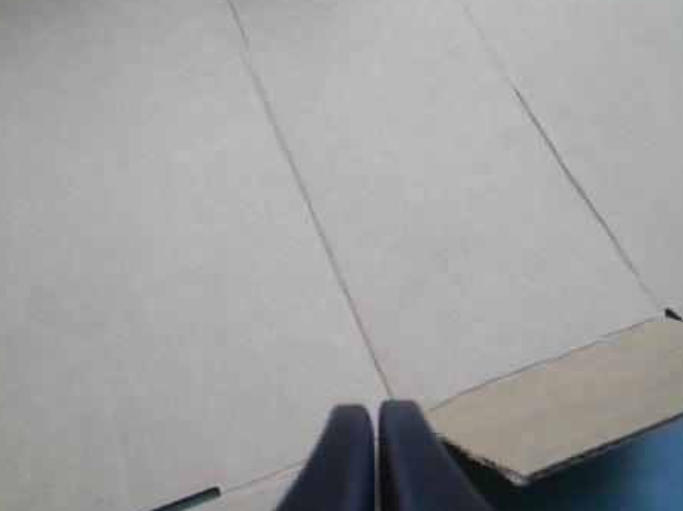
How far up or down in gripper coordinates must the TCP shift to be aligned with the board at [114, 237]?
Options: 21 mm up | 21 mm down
21 mm down
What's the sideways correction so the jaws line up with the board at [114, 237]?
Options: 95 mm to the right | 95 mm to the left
95 mm to the left
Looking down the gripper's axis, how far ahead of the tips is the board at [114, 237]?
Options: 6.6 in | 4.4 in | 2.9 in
6.6 in
